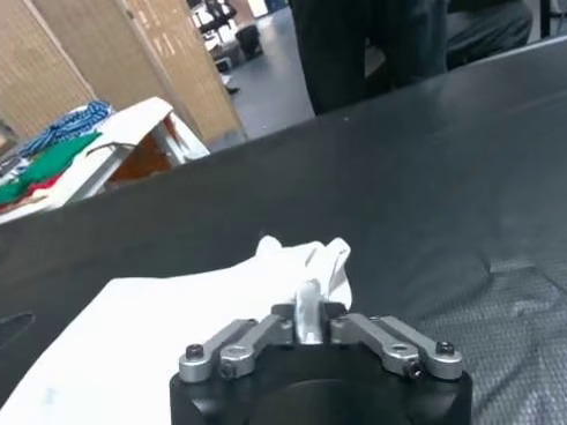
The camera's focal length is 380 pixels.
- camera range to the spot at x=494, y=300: 24 cm
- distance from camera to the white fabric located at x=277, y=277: 30 cm
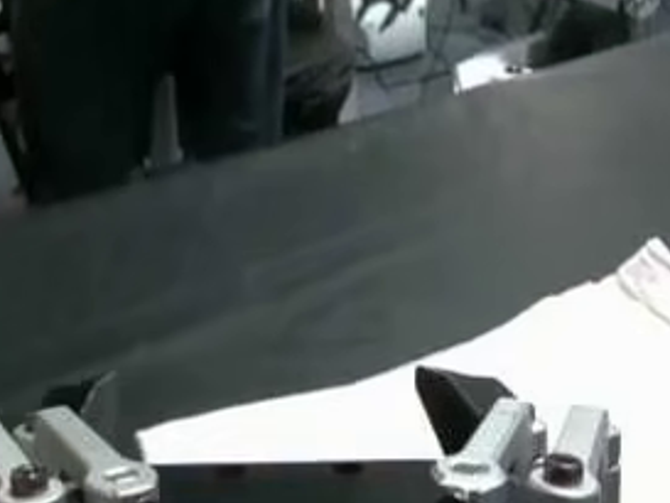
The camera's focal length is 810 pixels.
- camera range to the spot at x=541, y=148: 61 cm
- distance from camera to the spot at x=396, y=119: 66 cm
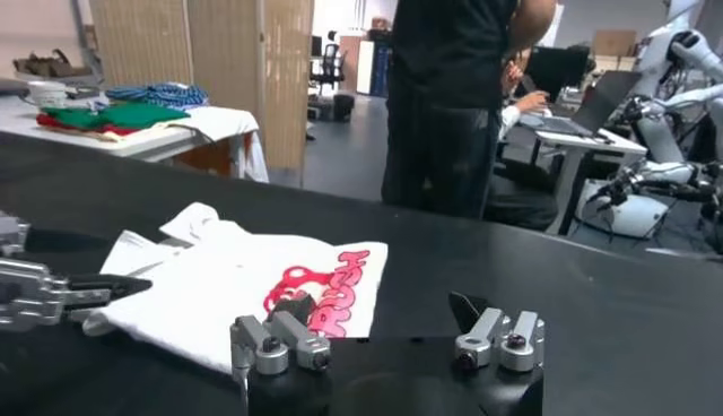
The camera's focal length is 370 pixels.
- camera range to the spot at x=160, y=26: 218 cm
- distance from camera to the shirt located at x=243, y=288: 36 cm
